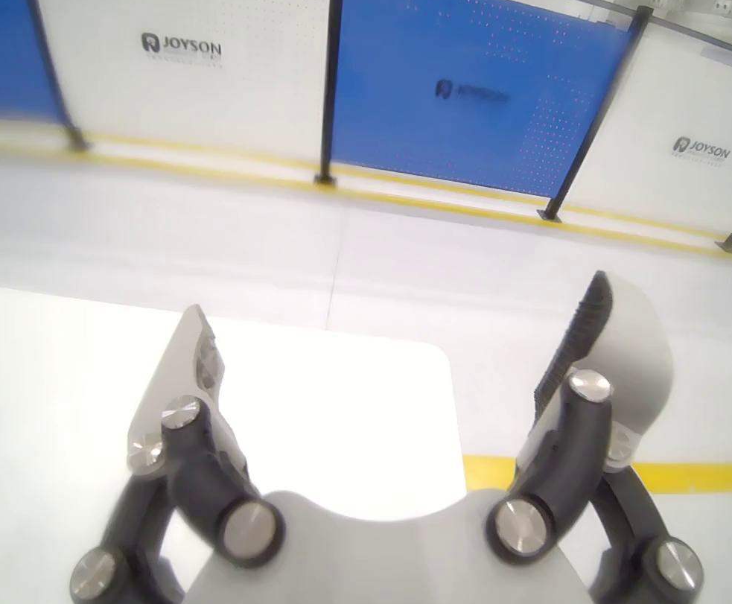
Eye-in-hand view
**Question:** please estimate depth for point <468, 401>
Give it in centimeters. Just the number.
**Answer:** 117

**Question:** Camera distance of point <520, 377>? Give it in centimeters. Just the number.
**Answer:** 126

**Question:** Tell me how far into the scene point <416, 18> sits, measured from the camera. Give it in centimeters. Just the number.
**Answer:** 157

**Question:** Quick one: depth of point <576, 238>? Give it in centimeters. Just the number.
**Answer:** 199

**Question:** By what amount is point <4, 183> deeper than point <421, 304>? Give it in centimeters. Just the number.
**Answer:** 26

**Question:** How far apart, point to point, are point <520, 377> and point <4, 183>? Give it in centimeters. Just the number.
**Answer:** 251

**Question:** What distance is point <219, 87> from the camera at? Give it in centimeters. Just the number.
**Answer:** 185

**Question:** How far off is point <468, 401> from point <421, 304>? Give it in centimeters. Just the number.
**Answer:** 45

